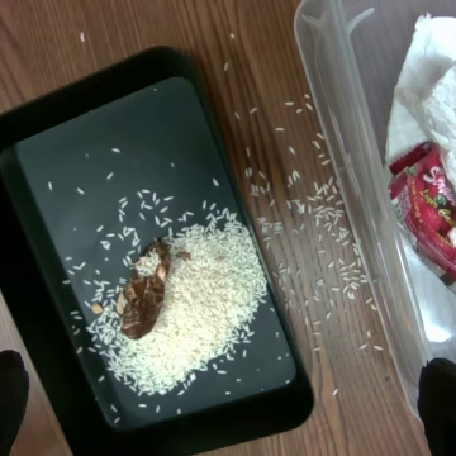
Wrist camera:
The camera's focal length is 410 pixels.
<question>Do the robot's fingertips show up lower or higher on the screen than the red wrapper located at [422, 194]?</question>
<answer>lower</answer>
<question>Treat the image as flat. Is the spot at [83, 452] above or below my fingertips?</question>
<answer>below</answer>
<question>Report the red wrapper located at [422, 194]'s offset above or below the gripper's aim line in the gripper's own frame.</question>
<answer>2.4 cm down</answer>
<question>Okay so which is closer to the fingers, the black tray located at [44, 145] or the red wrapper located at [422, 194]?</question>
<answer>red wrapper</answer>
